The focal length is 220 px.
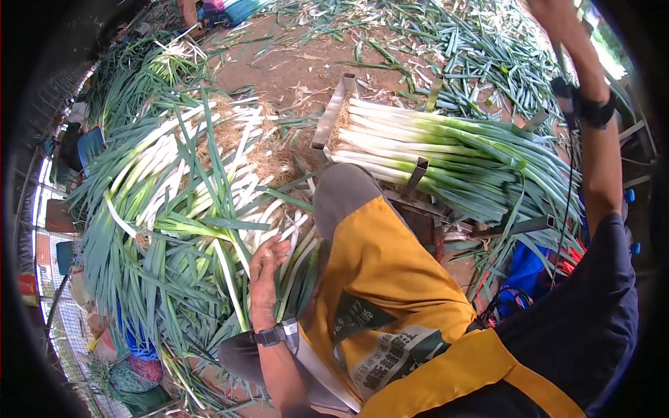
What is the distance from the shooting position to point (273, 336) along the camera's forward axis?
1.147ft

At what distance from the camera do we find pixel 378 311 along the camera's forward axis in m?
0.397

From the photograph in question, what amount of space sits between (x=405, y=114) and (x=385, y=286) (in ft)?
1.706

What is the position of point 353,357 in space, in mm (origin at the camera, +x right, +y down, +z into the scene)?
(30, 276, 334)

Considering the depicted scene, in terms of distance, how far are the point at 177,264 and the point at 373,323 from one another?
727 mm

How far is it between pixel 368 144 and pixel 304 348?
0.589m

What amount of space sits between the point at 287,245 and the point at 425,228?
0.516 m

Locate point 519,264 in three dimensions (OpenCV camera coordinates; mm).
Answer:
(771, 230, 646)

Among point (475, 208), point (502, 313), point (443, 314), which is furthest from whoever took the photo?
point (502, 313)

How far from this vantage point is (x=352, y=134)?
0.652 m

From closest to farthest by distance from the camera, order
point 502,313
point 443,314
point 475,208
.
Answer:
1. point 443,314
2. point 475,208
3. point 502,313

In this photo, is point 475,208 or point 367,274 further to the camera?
point 475,208

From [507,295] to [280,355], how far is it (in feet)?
2.797

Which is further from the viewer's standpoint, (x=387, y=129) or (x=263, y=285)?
(x=387, y=129)

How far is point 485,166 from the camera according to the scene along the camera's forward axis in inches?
18.93

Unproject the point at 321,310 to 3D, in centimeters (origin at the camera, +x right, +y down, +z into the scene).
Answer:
(-4.0, 24.9, 49.2)

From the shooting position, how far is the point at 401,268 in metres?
0.363

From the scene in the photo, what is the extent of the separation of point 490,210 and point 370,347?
48.9cm

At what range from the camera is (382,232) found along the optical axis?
0.361 meters

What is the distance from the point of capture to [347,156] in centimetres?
63.8

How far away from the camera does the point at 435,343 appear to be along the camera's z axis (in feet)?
0.941

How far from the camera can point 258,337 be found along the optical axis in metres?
0.340

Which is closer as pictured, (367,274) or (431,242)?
(367,274)
